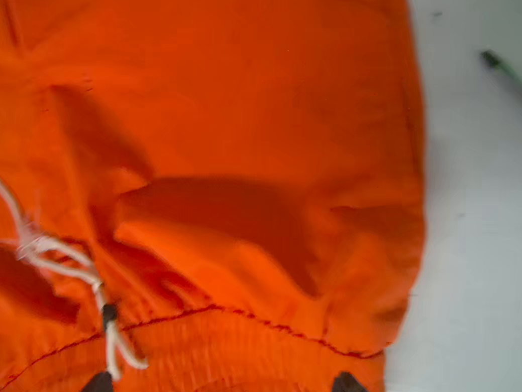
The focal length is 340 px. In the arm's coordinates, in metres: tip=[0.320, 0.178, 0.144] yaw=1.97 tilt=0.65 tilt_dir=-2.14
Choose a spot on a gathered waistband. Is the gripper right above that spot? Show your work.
Gathered waistband: at (265, 348)
Spot straight below the gripper: (293, 300)
Error right in the picture ≈ -0.020 m
Error up in the picture ≈ -0.031 m
Picture right, in the arm's axes = (cos(yaw), sin(yaw)) = (cos(1.97), sin(1.97)) = (-0.389, 0.921)
Picture up, in the arm's axes = (-sin(yaw), cos(yaw)) = (-0.921, -0.389)
Move = error right × picture right + error up × picture up = -0.020 × (-0.389, 0.921) + (-0.031) × (-0.921, -0.389) = (0.036, -0.006) m
New position = tip + move = (0.320, 0.178) + (0.036, -0.006) = (0.356, 0.172) m
Length of the move = √(0.036² + (-0.006)²) = 0.036 m
Lined up (within 0.02 m)? 0.036 ≥ 0.02, so no
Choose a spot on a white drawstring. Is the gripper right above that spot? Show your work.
White drawstring: at (35, 238)
Spot straight below the gripper: (293, 300)
Error right in the picture ≈ -0.219 m
Error up in the picture ≈ 0.028 m
Picture right, in the arm's axes = (cos(yaw), sin(yaw)) = (cos(1.97), sin(1.97)) = (-0.389, 0.921)
Picture up, in the arm's axes = (-sin(yaw), cos(yaw)) = (-0.921, -0.389)
Move = error right × picture right + error up × picture up = -0.219 × (-0.389, 0.921) + 0.028 × (-0.921, -0.389) = (0.059, -0.213) m
New position = tip + move = (0.320, 0.178) + (0.059, -0.213) = (0.379, -0.035) m
Length of the move = √(0.059² + (-0.213)²) = 0.221 m
Lined up (within 0.02 m)? 0.221 ≥ 0.02, so no
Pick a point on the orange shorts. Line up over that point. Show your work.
Orange shorts: at (150, 134)
Spot straight below the gripper: (293, 300)
Error right in the picture ≈ -0.108 m
Error up in the picture ≈ 0.103 m
Picture right, in the arm's axes = (cos(yaw), sin(yaw)) = (cos(1.97), sin(1.97)) = (-0.389, 0.921)
Picture up, in the arm's axes = (-sin(yaw), cos(yaw)) = (-0.921, -0.389)
Move = error right × picture right + error up × picture up = -0.108 × (-0.389, 0.921) + 0.103 × (-0.921, -0.389) = (-0.053, -0.140) m
New position = tip + move = (0.320, 0.178) + (-0.053, -0.140) = (0.267, 0.038) m
Length of the move = √((-0.053)² + (-0.140)²) = 0.150 m
Lined up before moving (within 0.02 m)? 0.150 ≥ 0.02, so no
